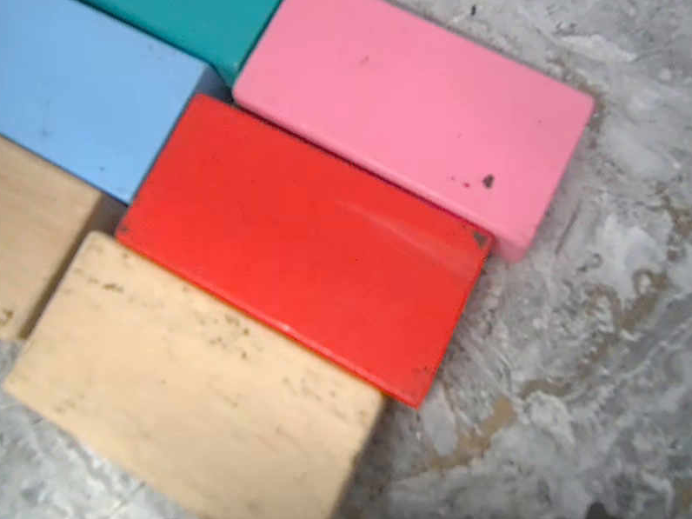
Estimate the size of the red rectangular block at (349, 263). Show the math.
Actual size ≈ 5.8 cm
Edge pixels: (159, 156), (456, 324)
Size in the image = sqrt((456 - 159)^2 + (324 - 156)^2) = 341 px
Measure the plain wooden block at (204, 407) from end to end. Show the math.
Actual size ≈ 5.7 cm
Edge pixels: (42, 316), (344, 487)
Size in the image = sqrt((344 - 42)^2 + (487 - 316)^2) = 347 px
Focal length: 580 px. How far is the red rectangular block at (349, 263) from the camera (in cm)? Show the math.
Depth = focal length * actual size / size in the image = 580 * 5.8 / 341 = 9.9 cm
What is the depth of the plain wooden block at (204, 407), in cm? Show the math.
Depth = focal length * actual size / size in the image = 580 * 5.7 / 347 = 9.5 cm
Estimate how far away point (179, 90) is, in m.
0.11
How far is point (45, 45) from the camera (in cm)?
10.9
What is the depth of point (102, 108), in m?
0.11
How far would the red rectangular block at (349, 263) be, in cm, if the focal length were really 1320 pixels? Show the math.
Depth = focal length * actual size / size in the image = 1320 * 5.8 / 341 = 22.5 cm
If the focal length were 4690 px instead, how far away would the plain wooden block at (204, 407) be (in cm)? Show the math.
Depth = focal length * actual size / size in the image = 4690 * 5.7 / 347 = 77.0 cm
